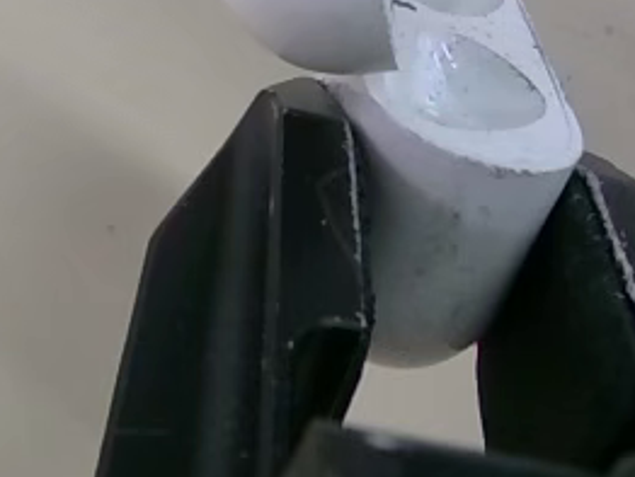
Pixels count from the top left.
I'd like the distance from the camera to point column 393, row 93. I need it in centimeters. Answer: 7.4 centimeters, roughly.
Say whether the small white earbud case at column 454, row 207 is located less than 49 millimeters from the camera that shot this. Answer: No
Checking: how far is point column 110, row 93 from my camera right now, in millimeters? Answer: Around 175 millimeters.
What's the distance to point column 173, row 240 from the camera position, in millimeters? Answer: Roughly 70 millimeters from the viewpoint.
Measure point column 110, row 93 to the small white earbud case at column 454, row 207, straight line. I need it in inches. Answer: Just about 4.6 inches.
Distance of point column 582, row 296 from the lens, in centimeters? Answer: Close to 7.1 centimeters.
